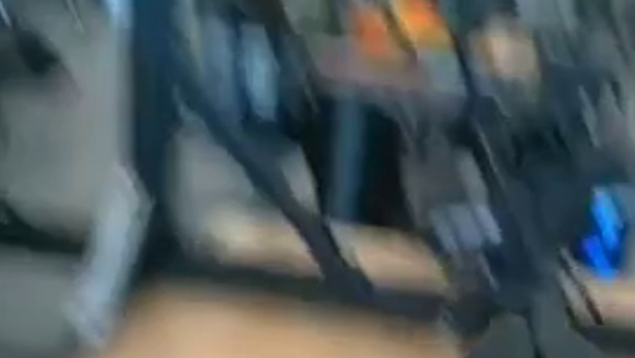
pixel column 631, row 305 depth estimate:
0.789 m
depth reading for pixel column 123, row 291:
0.827 m
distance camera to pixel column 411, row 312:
0.793 m
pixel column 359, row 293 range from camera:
0.805 m
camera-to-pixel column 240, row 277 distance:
0.863 m
